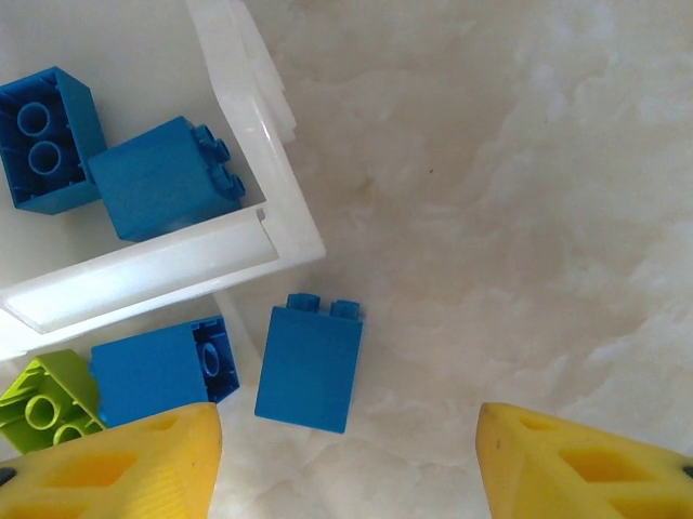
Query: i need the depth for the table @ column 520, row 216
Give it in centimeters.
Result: 17.1 centimeters or so.
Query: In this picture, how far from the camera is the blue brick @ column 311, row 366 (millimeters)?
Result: The camera is 144 millimeters from the blue brick @ column 311, row 366.
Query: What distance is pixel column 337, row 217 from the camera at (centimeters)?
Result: Maybe 17.8 centimeters.
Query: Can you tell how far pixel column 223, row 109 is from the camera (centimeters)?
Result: Approximately 10.5 centimeters.
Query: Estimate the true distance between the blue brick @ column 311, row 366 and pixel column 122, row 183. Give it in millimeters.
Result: roughly 93 millimeters
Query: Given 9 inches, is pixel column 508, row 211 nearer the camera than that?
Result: yep
